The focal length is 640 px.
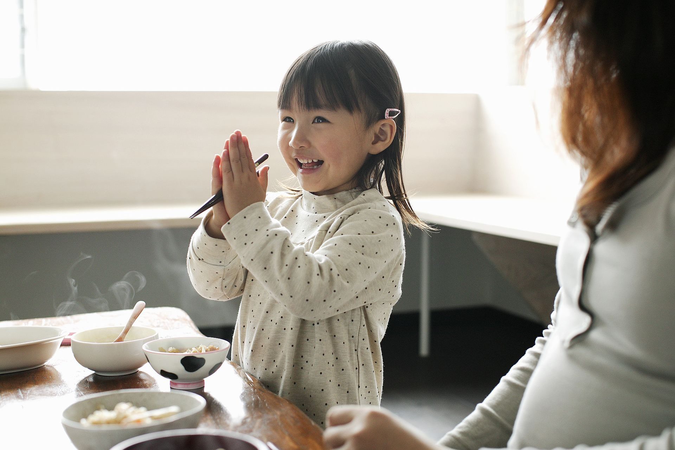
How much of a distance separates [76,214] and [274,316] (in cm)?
186

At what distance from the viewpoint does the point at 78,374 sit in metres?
0.97

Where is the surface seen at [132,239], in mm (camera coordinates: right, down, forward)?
(-973, 69, 3045)

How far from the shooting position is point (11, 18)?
2.96 m

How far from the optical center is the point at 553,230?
211 cm

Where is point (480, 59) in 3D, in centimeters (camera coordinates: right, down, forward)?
(88, -101, 395)

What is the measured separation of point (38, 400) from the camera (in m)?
0.86

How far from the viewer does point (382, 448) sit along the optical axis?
1.94 feet

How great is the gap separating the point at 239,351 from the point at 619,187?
2.68ft

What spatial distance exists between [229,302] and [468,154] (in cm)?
169

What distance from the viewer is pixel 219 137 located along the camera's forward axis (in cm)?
327

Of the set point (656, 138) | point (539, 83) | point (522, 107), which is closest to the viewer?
point (656, 138)

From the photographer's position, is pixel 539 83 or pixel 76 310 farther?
pixel 76 310

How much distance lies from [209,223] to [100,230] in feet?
4.85

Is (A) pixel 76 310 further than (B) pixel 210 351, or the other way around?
(A) pixel 76 310

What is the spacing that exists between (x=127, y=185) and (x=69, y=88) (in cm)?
53

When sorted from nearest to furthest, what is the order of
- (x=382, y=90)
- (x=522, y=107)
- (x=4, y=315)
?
1. (x=382, y=90)
2. (x=4, y=315)
3. (x=522, y=107)

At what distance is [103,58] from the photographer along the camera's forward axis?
10.3 feet

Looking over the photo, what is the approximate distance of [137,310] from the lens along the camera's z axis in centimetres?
107

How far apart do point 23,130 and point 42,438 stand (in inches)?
100

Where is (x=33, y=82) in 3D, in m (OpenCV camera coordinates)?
(-1.43, -0.67, 3.01)

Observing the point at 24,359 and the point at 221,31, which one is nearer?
the point at 24,359

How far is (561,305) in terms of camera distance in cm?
73
